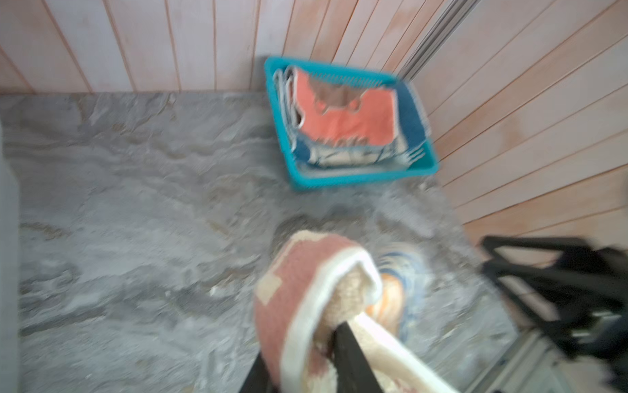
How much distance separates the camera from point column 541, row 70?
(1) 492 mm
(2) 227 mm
1
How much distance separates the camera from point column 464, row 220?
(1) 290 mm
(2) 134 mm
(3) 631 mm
3
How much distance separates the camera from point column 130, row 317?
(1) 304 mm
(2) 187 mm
1
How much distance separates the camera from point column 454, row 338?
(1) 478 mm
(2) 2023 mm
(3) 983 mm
1
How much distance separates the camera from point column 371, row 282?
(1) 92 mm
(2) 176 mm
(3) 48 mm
1
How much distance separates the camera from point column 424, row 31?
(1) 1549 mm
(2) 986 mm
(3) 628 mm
3
